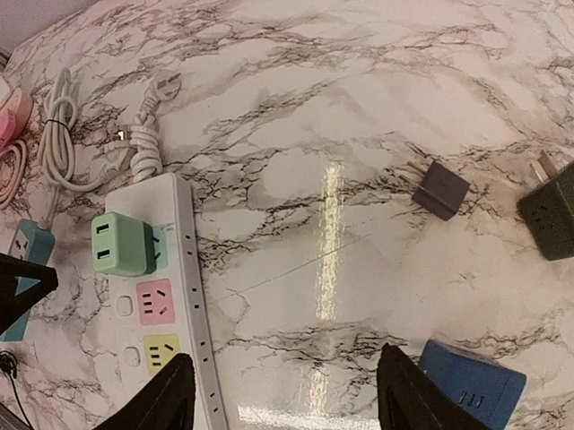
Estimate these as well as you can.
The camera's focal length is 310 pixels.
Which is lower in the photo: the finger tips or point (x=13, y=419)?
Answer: Point (x=13, y=419) is lower in the photo.
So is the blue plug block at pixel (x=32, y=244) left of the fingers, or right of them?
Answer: Easy: left.
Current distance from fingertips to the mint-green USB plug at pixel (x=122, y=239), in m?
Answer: About 0.147 m straight-line.
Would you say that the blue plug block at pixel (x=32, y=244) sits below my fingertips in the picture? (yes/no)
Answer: No.
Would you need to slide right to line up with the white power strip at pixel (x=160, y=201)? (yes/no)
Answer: No.
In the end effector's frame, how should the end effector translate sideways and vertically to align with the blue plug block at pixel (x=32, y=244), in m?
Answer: Move 0.272 m left and 0.059 m down.
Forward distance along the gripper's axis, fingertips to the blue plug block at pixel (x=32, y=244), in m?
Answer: Estimated 0.162 m.
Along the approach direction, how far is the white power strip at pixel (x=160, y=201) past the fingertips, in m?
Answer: 0.154 m in the pointing direction.
